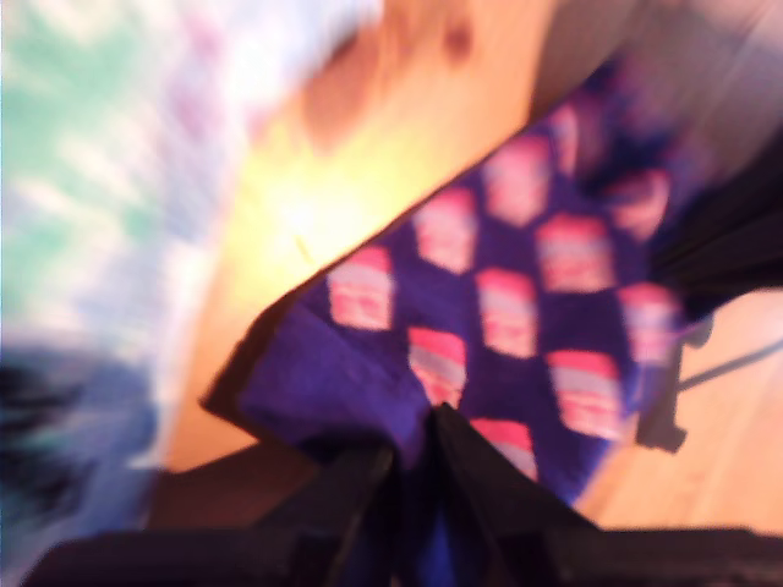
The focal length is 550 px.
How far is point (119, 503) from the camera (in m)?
0.132
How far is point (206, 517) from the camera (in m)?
0.141
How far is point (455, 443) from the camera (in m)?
0.108
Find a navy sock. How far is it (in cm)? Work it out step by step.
Location: (513, 307)
Endpoints: (415, 210), (600, 458)
Size in pixels = sqrt((600 - 415)^2 + (458 - 210)^2) = 309 px
Real size ≈ 7.9 cm
Distance from the camera = focal length * real size / size in pixels = 550 * 7.9 / 309 = 14.1 cm
